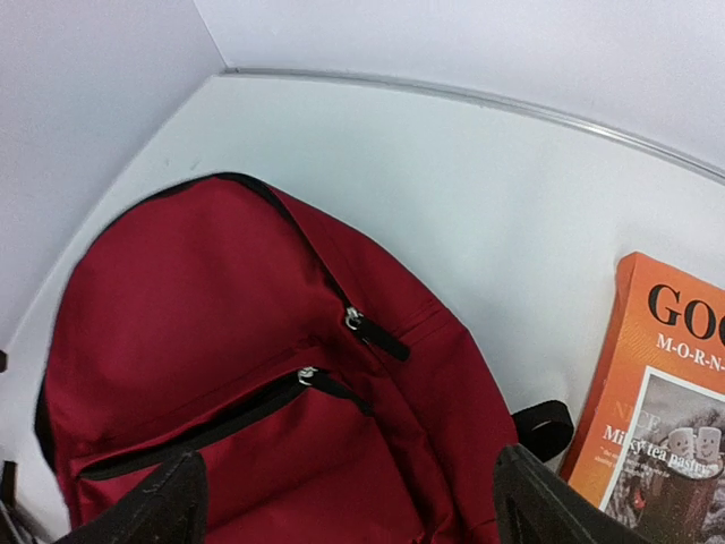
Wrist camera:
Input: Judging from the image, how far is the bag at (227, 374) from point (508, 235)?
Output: around 25.8 centimetres
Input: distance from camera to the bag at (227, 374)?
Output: around 28.1 centimetres
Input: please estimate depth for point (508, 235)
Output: around 32.0 centimetres
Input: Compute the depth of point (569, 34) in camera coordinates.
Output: around 31.5 centimetres
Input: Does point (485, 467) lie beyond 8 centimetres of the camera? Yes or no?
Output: yes
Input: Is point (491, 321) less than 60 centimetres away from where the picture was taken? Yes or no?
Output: yes
